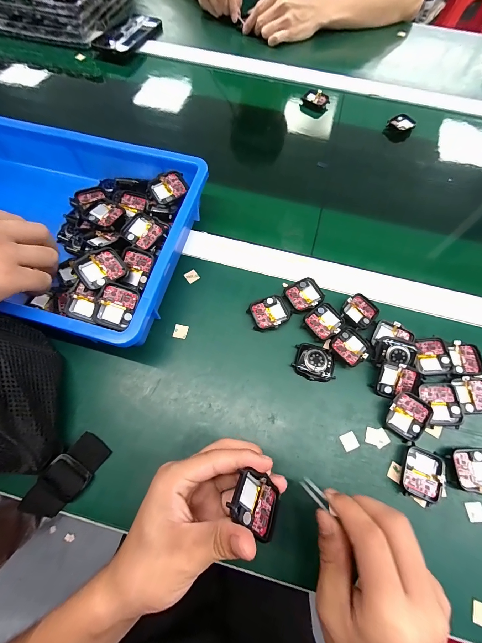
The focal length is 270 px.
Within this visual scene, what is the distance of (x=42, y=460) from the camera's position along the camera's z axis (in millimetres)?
244

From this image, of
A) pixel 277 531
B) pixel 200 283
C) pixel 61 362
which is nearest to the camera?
pixel 277 531

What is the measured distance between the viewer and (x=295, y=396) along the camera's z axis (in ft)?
0.96

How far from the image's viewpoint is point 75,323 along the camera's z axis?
0.824ft

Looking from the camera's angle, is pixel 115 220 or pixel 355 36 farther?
pixel 355 36

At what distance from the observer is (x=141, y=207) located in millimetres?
337

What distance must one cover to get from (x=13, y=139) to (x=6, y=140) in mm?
12

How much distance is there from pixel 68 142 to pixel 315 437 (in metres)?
0.48

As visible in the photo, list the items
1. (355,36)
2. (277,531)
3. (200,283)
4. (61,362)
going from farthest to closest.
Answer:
(355,36) → (200,283) → (61,362) → (277,531)

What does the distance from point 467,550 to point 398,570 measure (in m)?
0.15

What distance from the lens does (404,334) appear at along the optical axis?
311 millimetres

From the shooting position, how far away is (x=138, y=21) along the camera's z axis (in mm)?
648

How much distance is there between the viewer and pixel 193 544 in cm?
18.5

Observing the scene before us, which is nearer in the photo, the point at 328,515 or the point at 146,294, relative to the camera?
the point at 328,515

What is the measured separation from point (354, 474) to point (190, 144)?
1.31m

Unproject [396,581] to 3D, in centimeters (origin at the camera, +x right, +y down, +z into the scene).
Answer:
(9.5, 15.9, 16.5)

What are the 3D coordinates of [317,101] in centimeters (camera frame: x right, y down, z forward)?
(13.9, -40.3, 49.7)

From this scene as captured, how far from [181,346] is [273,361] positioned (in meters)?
0.11

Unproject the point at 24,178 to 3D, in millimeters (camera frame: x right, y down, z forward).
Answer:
(-362, -238, 453)

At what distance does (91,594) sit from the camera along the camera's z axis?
0.640 ft

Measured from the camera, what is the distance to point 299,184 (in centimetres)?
99.8

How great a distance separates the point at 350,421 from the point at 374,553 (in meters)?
0.13

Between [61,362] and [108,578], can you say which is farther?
[61,362]
